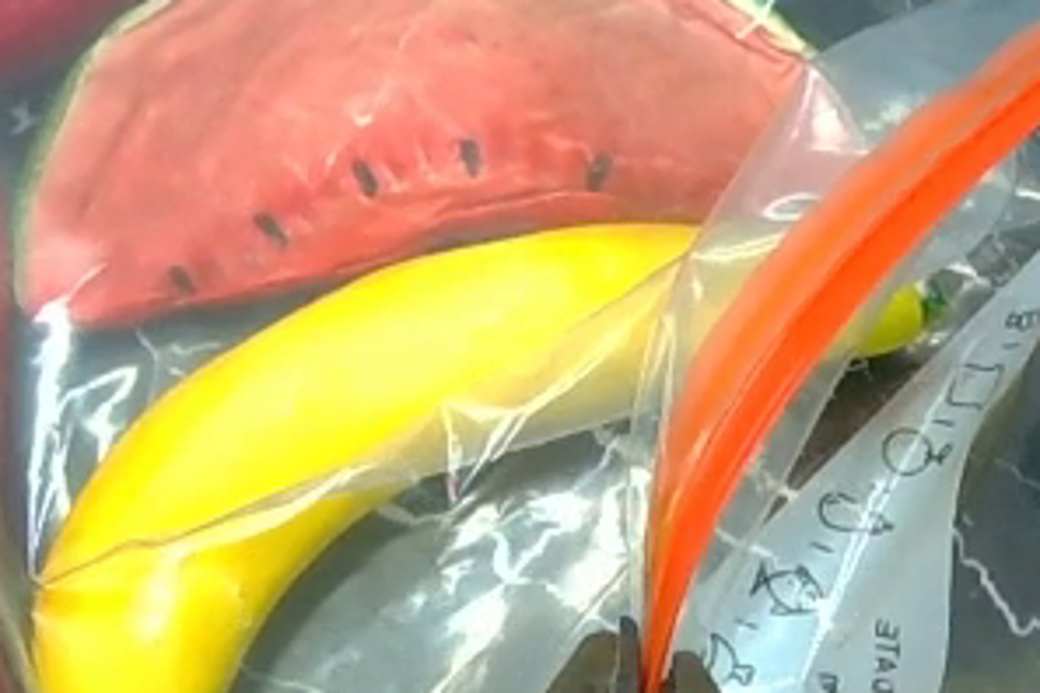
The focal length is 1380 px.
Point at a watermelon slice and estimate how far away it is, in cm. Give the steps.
Position in the image: (386, 71)
Opposite edges: (47, 140), (763, 7)
Size in pixels = sqrt((763 - 47)^2 + (140 - 7)^2) = 728 px
Real size: about 11.9 cm
Distance = focal length * real size / size in pixels = 1380 * 11.9 / 728 = 22.6 cm
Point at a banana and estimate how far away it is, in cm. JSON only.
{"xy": [449, 358], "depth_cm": 21.0}
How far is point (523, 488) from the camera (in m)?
0.236
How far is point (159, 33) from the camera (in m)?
0.216
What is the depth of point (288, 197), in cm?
22.7
